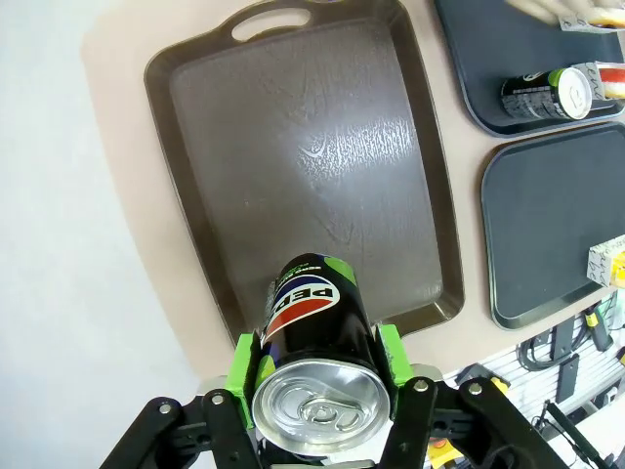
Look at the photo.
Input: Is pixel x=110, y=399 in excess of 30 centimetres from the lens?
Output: Yep.
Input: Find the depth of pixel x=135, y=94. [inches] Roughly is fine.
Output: 13 inches.
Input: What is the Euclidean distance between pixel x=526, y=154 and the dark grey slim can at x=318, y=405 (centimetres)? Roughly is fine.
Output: 42 centimetres.
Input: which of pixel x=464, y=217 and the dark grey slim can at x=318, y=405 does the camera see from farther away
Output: Pixel x=464, y=217.
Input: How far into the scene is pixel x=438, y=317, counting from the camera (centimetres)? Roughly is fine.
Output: 42 centimetres.
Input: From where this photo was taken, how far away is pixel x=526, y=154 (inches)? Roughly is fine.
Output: 15 inches.
